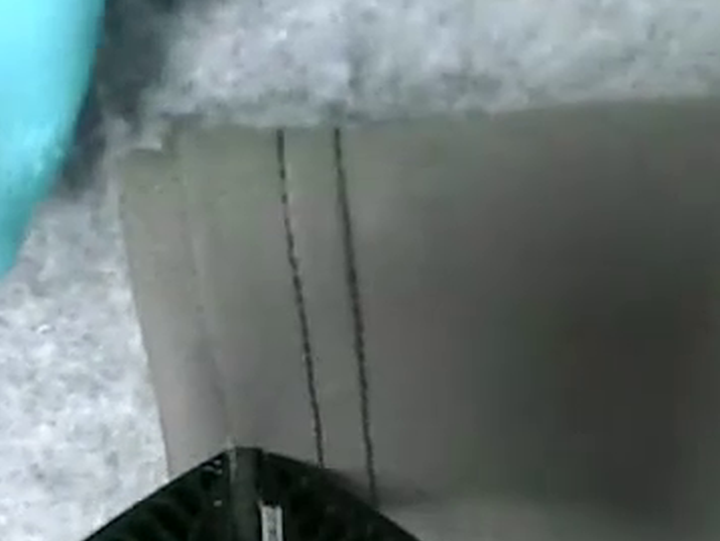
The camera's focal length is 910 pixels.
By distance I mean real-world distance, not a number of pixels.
How long would a straight line from the spot at (571, 200) to the spot at (692, 410) be?
Answer: 0.032 meters.
The spot at (648, 313) is less than 0.062 meters from camera, true? (Y/N)
Answer: N.
Check: the spot at (692, 410) nearer than 0.3 meters to camera? (Y/N)
Answer: Y.
